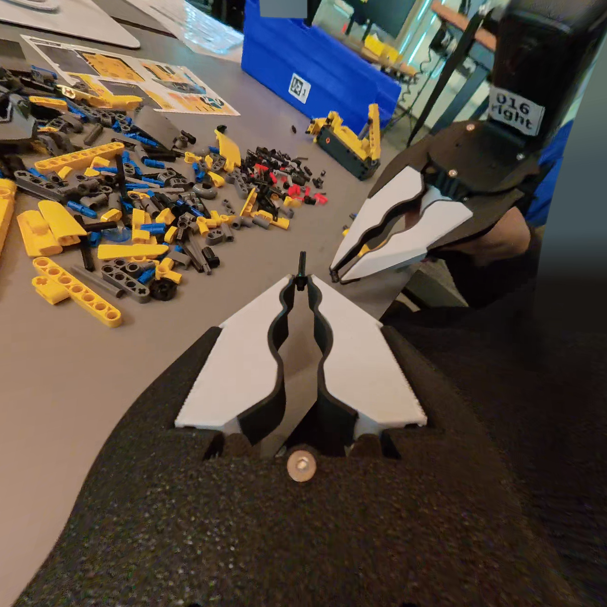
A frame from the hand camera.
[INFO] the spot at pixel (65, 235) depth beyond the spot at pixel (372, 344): 0.062 m
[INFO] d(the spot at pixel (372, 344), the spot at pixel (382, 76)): 0.716 m
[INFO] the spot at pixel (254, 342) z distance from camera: 0.088 m
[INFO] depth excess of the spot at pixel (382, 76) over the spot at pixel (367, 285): 0.299 m
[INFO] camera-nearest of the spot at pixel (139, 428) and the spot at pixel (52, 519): the spot at pixel (139, 428)
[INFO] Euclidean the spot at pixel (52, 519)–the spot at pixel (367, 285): 0.253 m
